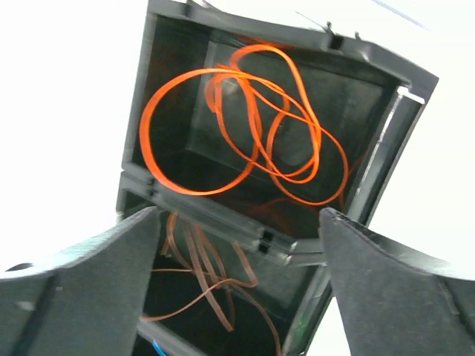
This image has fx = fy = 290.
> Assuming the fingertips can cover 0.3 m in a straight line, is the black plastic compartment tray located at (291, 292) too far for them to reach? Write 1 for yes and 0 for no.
0
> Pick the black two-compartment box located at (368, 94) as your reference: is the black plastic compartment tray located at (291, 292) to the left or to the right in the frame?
left
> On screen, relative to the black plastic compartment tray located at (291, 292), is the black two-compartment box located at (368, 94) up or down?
up
